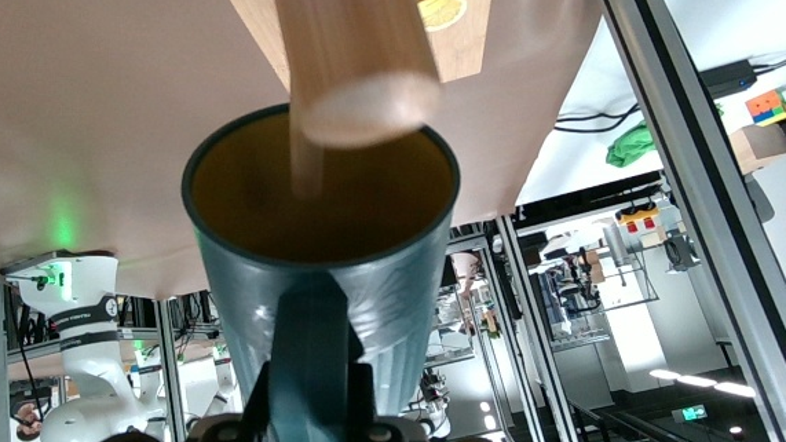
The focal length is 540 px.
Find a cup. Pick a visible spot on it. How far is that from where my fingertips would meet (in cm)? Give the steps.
Where the fingertips would meet: at (316, 411), depth ≈ 16.4 cm
Cup: at (325, 280), depth ≈ 13.5 cm
Forward = object depth - fingertip depth = 13.5 - 16.4 = -2.9 cm
Right of the fingertips ≈ 0.4 cm
Down from the fingertips ≈ -4.4 cm
Total distance = √(forward² + right² + down²) = √((-2.9)² + 0.4² + (-4.4)²) = 5.3 cm
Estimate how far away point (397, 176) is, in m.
0.189
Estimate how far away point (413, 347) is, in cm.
16.9
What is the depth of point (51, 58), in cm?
49.8
